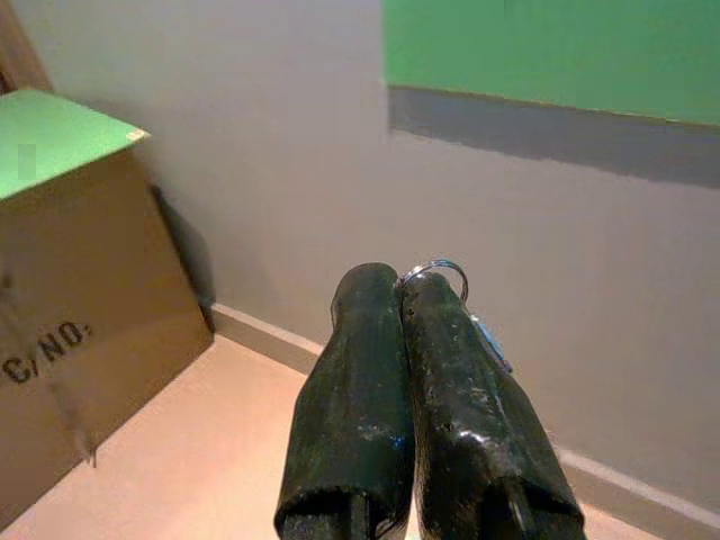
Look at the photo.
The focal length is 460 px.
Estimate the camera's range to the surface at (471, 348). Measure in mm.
approx. 66 mm
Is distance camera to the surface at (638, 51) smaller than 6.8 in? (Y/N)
N
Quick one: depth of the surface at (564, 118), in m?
approx. 0.399 m
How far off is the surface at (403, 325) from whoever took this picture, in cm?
approx. 7.9 cm
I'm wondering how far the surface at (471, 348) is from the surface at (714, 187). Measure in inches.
approx. 16.5 in
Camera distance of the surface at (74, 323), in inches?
approx. 28.1 in
